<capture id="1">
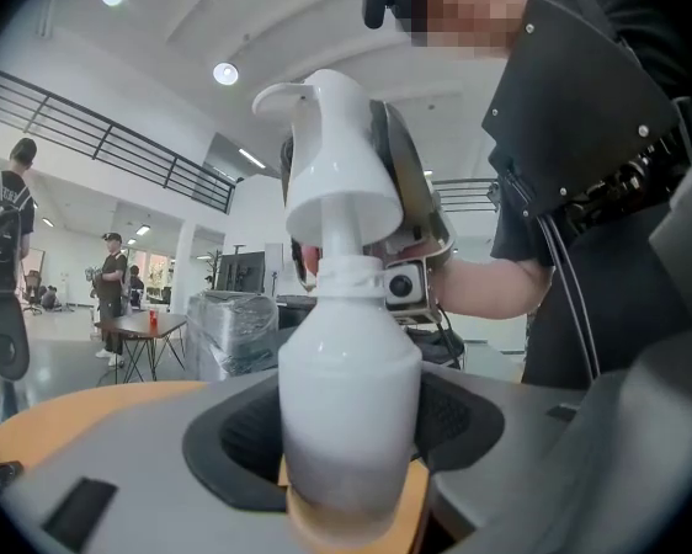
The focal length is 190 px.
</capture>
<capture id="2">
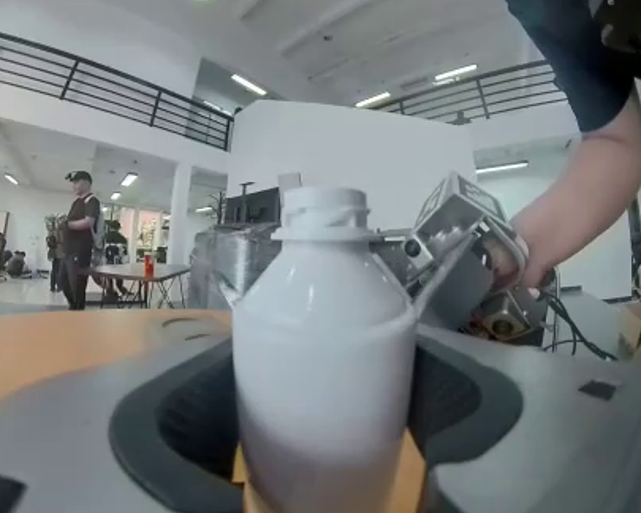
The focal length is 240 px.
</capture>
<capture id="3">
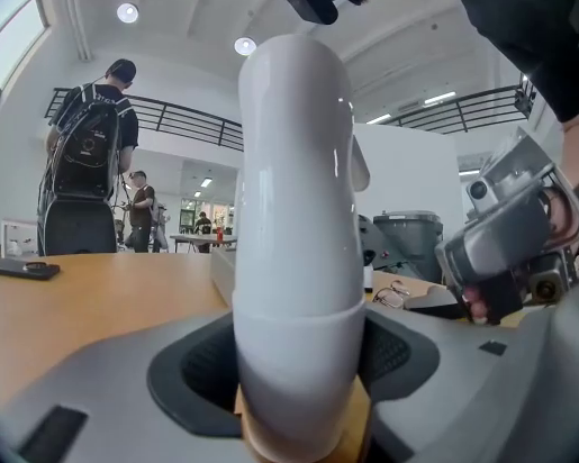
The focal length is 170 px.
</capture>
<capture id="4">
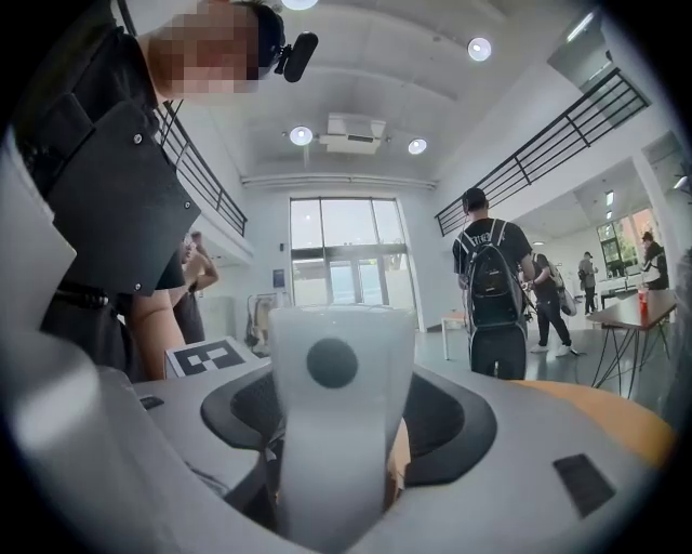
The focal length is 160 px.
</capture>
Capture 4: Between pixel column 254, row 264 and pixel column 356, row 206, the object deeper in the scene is pixel column 356, row 206.
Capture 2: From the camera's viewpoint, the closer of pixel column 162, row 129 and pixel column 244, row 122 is pixel column 162, row 129.
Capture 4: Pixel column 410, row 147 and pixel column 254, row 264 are 21 ft apart.
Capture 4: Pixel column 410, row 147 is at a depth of 15 ft.
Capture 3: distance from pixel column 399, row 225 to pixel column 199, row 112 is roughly 20 ft
